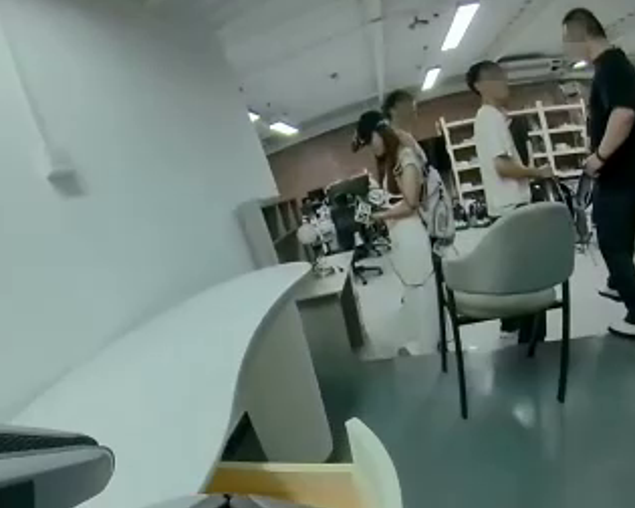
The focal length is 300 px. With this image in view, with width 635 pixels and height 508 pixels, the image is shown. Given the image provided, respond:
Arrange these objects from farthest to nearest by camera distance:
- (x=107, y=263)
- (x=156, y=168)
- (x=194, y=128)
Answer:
(x=194, y=128) > (x=156, y=168) > (x=107, y=263)

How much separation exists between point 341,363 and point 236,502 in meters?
1.80

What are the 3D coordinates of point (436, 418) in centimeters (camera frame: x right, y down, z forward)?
(52.8, 64.1, 116.0)

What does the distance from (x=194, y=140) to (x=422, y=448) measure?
5.813 ft

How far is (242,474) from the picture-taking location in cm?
35.9

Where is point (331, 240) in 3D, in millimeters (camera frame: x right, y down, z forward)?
(190, -177, 4252)

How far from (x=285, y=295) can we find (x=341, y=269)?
136.1 centimetres

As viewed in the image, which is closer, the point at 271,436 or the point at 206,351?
the point at 206,351

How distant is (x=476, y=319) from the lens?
1118 mm

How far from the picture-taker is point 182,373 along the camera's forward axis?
434 millimetres

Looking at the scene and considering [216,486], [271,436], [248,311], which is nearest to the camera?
[216,486]

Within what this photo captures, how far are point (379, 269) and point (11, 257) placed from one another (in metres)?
4.04

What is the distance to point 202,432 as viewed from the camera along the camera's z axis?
27.8 centimetres

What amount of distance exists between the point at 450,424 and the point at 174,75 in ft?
7.04

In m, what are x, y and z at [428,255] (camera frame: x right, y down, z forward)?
(0.649, -0.010, 1.862)

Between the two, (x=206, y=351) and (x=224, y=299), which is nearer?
(x=206, y=351)

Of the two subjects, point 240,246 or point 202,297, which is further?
point 240,246

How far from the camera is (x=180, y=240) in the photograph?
1.22 metres

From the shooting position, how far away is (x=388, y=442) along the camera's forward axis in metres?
1.08

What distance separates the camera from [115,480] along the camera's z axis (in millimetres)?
209

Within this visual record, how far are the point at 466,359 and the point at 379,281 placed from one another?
2295mm

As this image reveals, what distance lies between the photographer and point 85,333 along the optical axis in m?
0.67

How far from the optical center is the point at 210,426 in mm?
287
